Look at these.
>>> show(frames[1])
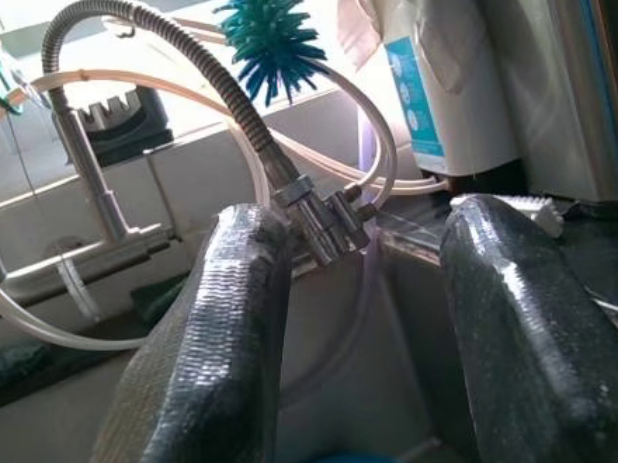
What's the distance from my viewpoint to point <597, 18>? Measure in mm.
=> Approximately 315 millimetres
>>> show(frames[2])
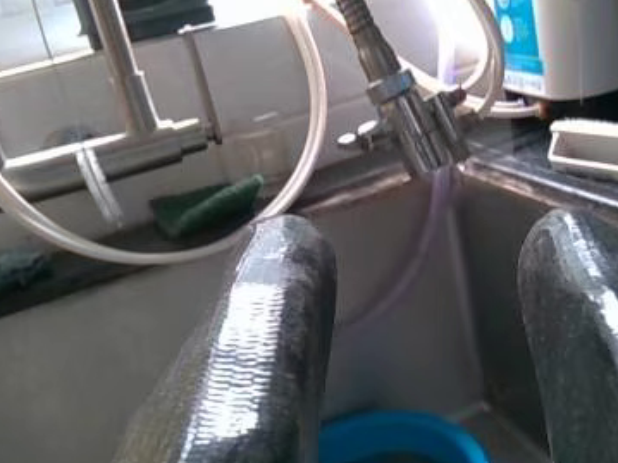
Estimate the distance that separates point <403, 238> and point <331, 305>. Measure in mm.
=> Approximately 430 millimetres
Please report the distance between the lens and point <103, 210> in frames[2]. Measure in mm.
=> Approximately 440 millimetres
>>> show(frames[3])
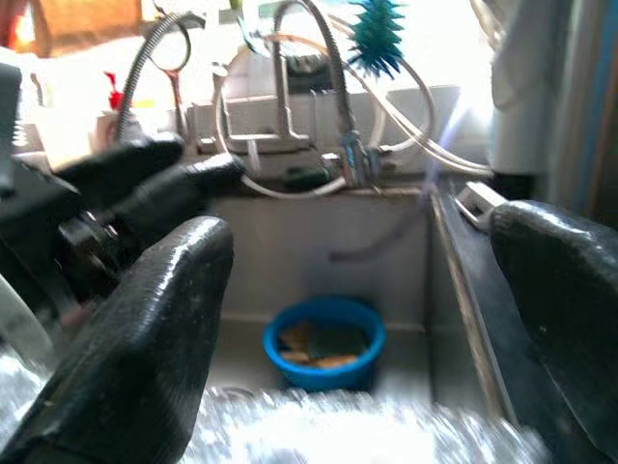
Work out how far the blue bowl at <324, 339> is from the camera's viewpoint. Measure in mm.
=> Approximately 539 millimetres
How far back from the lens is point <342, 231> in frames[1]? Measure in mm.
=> Approximately 327 millimetres
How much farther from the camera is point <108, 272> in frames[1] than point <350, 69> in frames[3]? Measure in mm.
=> 77 millimetres
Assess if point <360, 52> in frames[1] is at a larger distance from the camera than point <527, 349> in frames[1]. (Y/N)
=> Y
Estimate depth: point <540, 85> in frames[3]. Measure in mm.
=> Approximately 346 millimetres
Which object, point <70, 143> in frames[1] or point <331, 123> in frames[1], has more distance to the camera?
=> Point <331, 123> in frames[1]
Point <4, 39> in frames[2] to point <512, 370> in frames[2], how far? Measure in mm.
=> Approximately 424 millimetres
